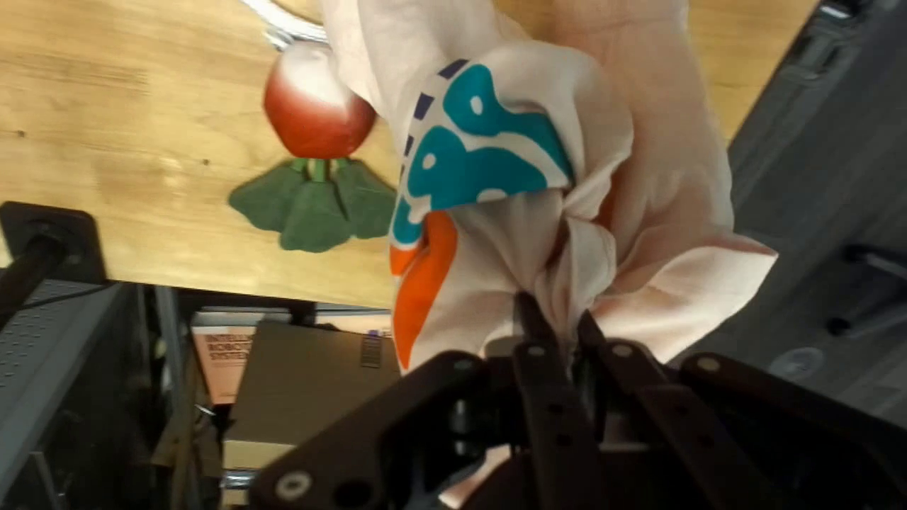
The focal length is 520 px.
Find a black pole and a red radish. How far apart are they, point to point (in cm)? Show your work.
Black pole: at (42, 257), depth ≈ 45.3 cm
Red radish: at (319, 115), depth ≈ 41.1 cm
Difference in the image plane ≈ 27.6 cm
Depth difference = 45.3 - 41.1 = 4.2 cm
Total distance = √(difference in the image plane² + depth difference²) = √(27.6² + 4.2²) = 27.9 cm
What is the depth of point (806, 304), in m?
1.83
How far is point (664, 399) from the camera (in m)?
0.10
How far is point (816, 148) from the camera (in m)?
1.42
